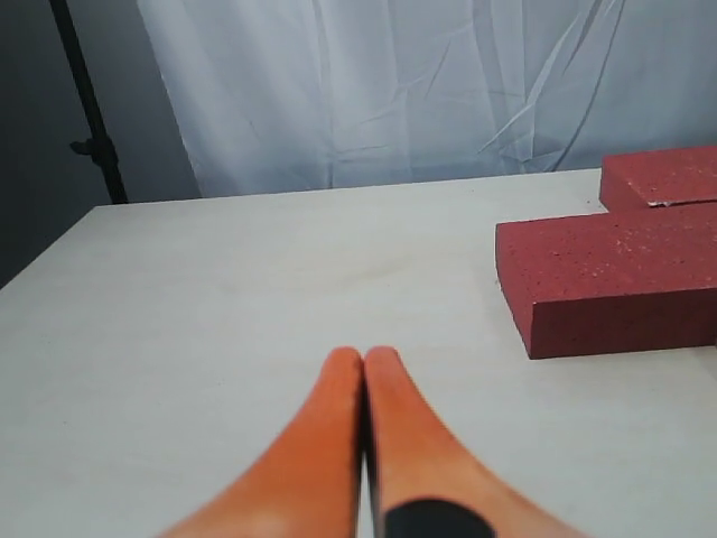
(1) Now find how far the black stand @ (87, 103) is from the point at (476, 122). Answer in centimeters.
Solution: 49.5
(2) Could you check which is nearer to the camera, the black stand @ (87, 103) or the point at (593, 327)?
Solution: point at (593, 327)
(3) Can you tell me whether the point at (476, 122) or the point at (573, 506) is closer to the camera?
Solution: point at (573, 506)
(4) Is the point at (518, 161) nearer than 50cm to the camera or not?
Solution: no
(5) Could you estimate how far the point at (445, 293) is from the camera? Answer in centimeters.
Solution: 47.3
(6) how far away is the point at (517, 253) from the camera in this shot
Answer in centimeters.
Solution: 42.3
(7) Compute the depth of the point at (666, 112) in camera coordinates. Answer in centimeters.
Solution: 67.3
